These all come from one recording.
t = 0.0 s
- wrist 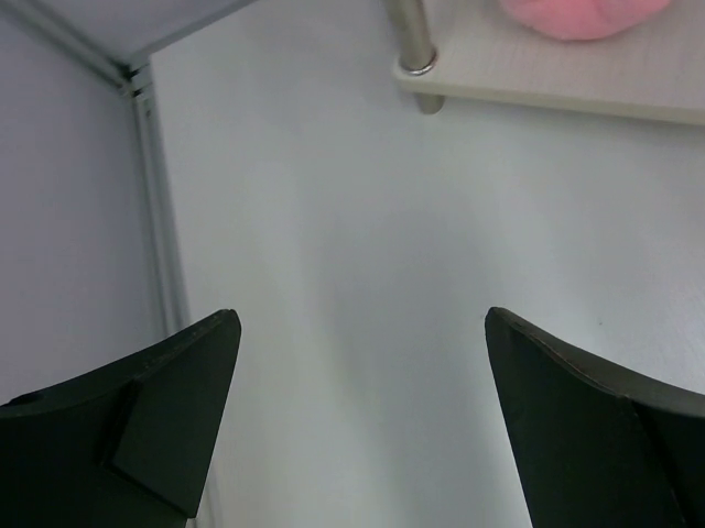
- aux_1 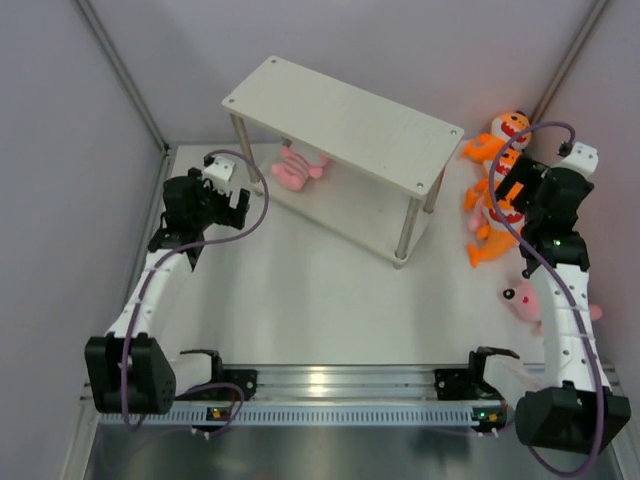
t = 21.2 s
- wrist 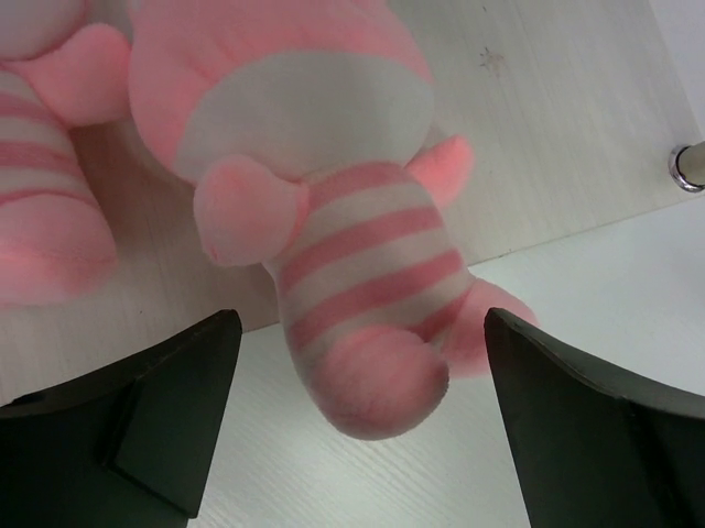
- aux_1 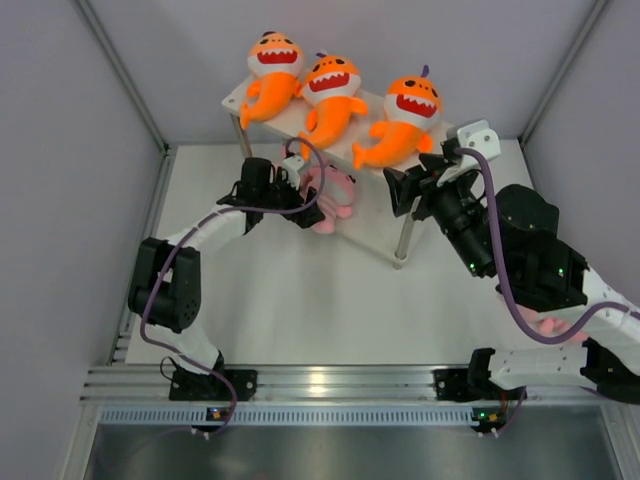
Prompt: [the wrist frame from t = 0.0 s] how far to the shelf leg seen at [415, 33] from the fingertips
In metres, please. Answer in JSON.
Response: {"value_m": 0.233}

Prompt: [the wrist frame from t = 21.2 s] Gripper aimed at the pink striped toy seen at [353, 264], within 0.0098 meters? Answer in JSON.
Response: {"value": false}

